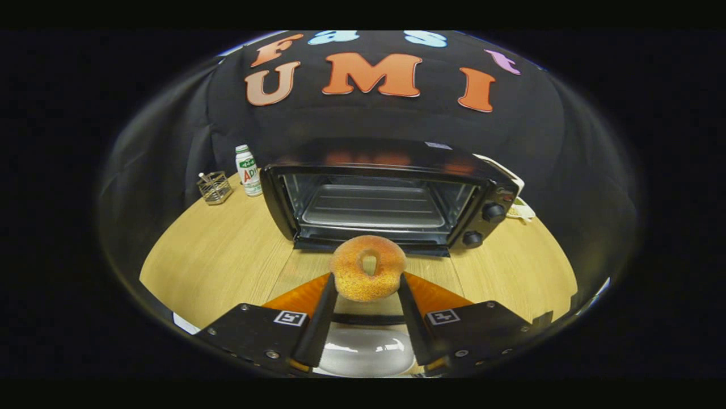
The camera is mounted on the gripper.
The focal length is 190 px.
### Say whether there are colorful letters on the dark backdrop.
Yes, there are.

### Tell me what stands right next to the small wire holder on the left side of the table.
A white and green bottle stands next to the wire holder.

### From the camera's point of view, is the toaster oven at (x=391, y=192) more than 70 cm away? Format: JSON
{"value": false}

### Based on this photo, what's the distance between point (x=233, y=186) and the table at (x=227, y=250)? Measure in centimetres. Format: JSON
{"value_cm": 40.2}

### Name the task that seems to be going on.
Putting a bagel into a toaster oven

